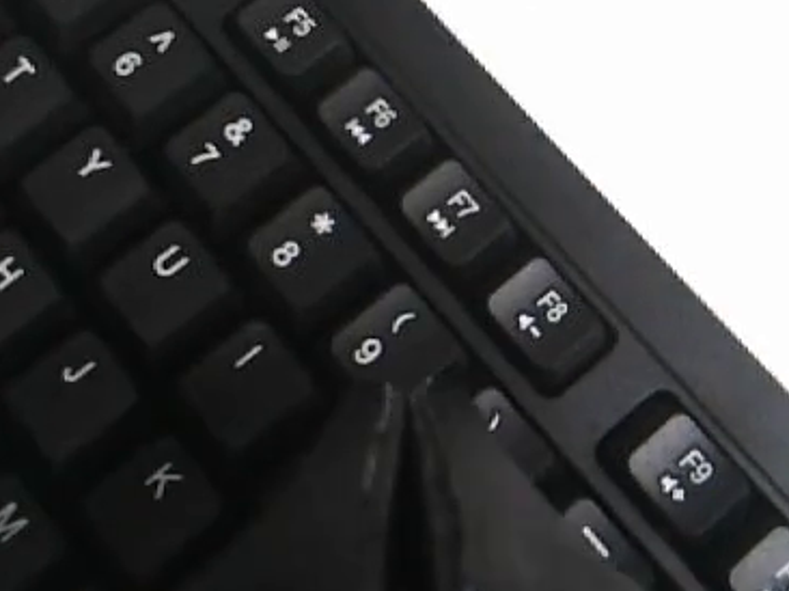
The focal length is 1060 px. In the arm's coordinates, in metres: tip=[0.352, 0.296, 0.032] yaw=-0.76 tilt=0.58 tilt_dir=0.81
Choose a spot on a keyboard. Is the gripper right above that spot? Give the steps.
Keyboard: pixel (98, 162)
Spot straight below the gripper: (397, 504)
Error right in the picture ~ -0.045 m
Error up in the picture ~ 0.049 m
Picture right, in the arm's axes = (cos(yaw), sin(yaw)) = (cos(-0.76), sin(-0.76)) = (0.725, -0.689)
Picture up, in the arm's axes = (-sin(yaw), cos(yaw)) = (0.689, 0.725)
Move = error right * picture right + error up * picture up = -0.045 * (0.725, -0.689) + 0.049 * (0.689, 0.725) = (0.001, 0.067) m
New position = tip + move = (0.352, 0.296) + (0.001, 0.067) = (0.353, 0.363) m
Length of the move = sqrt(0.001**2 + 0.067**2) = 0.067 m
Lined up (within 0.02 m)? 0.067 >= 0.02, so no
